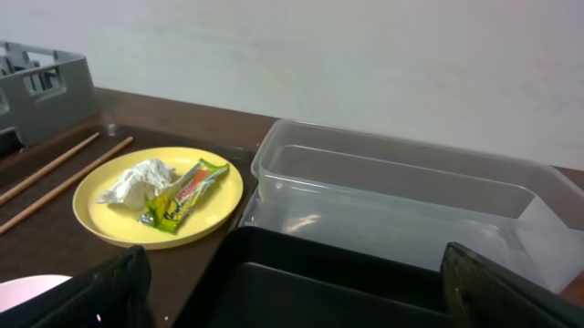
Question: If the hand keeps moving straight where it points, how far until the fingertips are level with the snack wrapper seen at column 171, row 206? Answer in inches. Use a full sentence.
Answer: To be level with the snack wrapper seen at column 171, row 206, the gripper must still advance 8.1 inches.

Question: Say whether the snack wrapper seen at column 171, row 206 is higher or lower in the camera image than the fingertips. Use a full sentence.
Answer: The snack wrapper seen at column 171, row 206 is higher in the camera image.

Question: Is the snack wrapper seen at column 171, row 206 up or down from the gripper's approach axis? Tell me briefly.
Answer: Shift down.

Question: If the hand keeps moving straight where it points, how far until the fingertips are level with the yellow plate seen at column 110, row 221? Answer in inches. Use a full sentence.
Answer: To be level with the yellow plate seen at column 110, row 221, the gripper must still advance 7.4 inches.

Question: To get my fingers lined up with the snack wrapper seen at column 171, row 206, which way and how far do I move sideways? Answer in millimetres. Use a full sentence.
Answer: The horizontal offset in the image from the tool tip to the snack wrapper seen at column 171, row 206 is 132 millimetres to the left.

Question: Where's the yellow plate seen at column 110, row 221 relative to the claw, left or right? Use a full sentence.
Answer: In the photo, the yellow plate seen at column 110, row 221 is found to the left of the gripper.

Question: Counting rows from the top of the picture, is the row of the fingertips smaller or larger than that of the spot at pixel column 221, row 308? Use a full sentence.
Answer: The row number is smaller for the fingertips.

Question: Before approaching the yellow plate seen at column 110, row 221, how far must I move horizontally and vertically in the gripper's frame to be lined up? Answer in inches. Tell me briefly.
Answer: Shift 7.6 inches to the left and 4.6 inches down.

